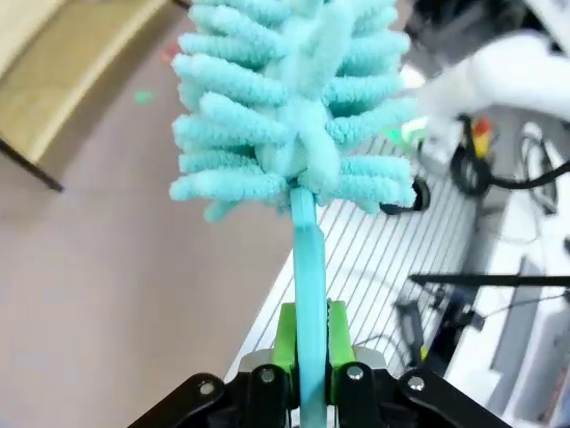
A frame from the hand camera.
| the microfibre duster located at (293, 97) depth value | 4 inches |
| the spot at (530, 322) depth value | 36 inches |
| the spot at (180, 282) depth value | 23 inches |
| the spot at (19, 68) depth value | 14 inches |
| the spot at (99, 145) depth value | 22 inches |
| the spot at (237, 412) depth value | 4 inches |
